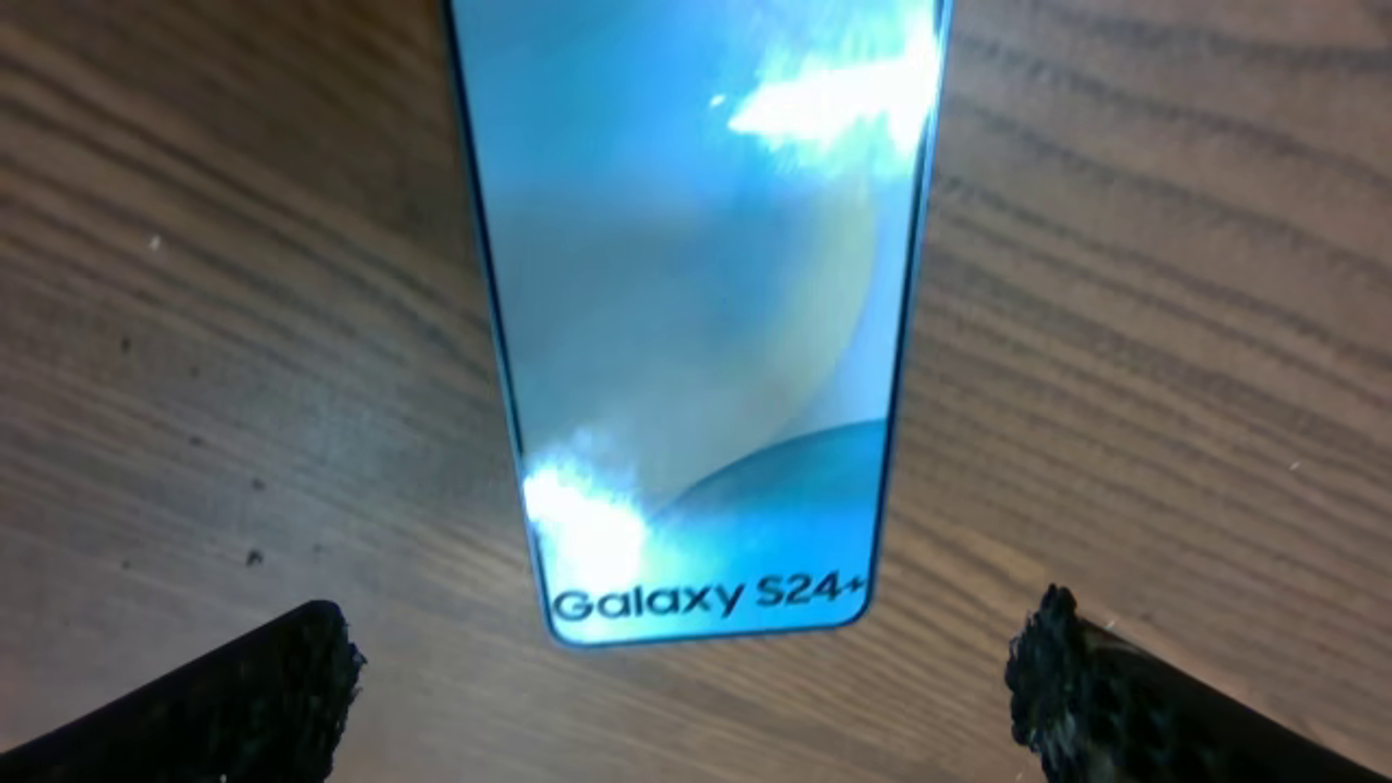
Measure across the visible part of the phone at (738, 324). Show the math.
Actual size: about 7.5 cm
Endpoints: (492, 324), (908, 324)
Size in the image = 908 - 492 = 416 px
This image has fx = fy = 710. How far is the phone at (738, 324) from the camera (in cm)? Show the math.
Distance from the camera = focal length * actual size / size in the image = 710 * 7.5 / 416 = 12.8 cm
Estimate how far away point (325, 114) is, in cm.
11.3
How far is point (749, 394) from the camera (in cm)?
13.4
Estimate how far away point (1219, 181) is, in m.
0.13
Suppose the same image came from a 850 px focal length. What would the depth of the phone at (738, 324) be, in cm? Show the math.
Distance from the camera = focal length * actual size / size in the image = 850 * 7.5 / 416 = 15.3 cm
